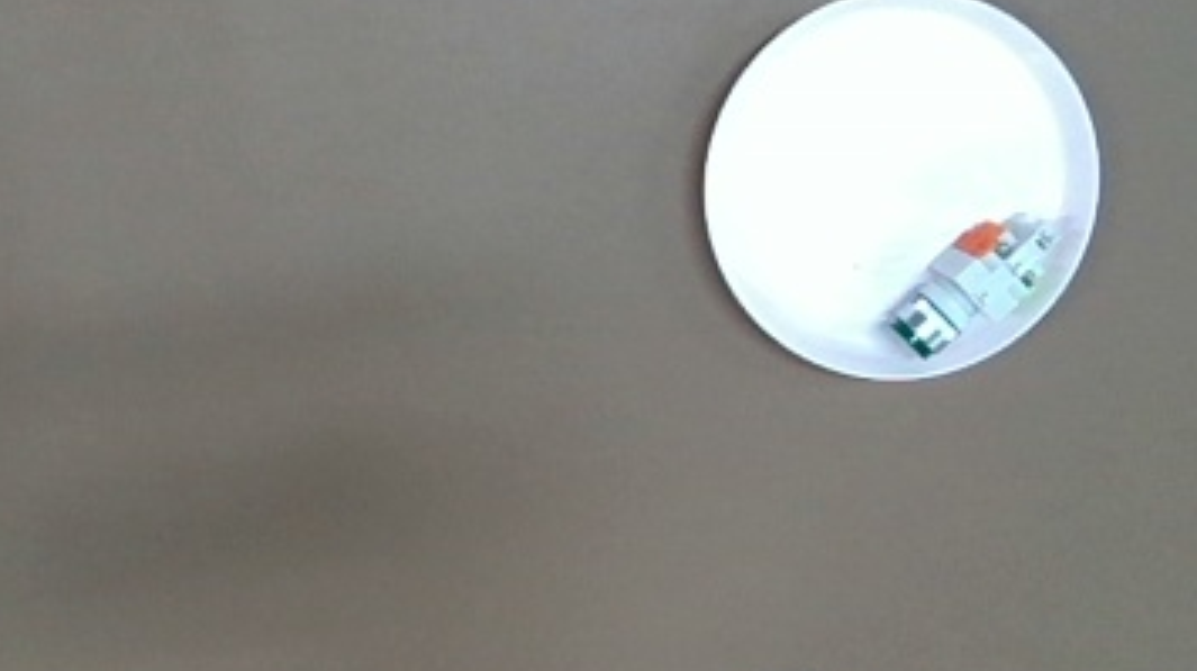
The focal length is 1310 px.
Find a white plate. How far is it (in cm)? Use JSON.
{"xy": [908, 112], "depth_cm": 62.0}
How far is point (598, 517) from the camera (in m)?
0.652
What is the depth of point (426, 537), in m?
0.656
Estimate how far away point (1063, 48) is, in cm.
61.9
